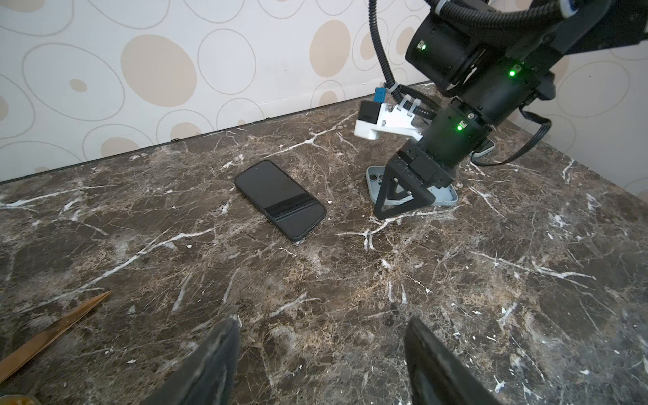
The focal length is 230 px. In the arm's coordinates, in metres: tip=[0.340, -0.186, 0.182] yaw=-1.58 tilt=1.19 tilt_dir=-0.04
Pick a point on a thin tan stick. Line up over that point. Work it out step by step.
Thin tan stick: pixel (52, 333)
Where the gripper would land: (306, 381)
Gap right in the picture ≈ -0.258 m
Gap up in the picture ≈ 0.037 m
Picture right, in the arm's axes = (cos(yaw), sin(yaw)) = (cos(-1.58), sin(-1.58)) = (-0.009, -1.000)
Picture up, in the arm's axes = (-sin(yaw), cos(yaw)) = (1.000, -0.009)
Move = gap right × picture right + gap up × picture up = -0.258 × (-0.009, -1.000) + 0.037 × (1.000, -0.009) = (0.039, 0.258) m
Goal = tip + move = (0.340, -0.186) + (0.039, 0.258) = (0.379, 0.072) m
Distance to move = √(0.039² + 0.258²) = 0.261 m
Lined up before the move (within 0.02 m)? 0.261 ≥ 0.02, so no
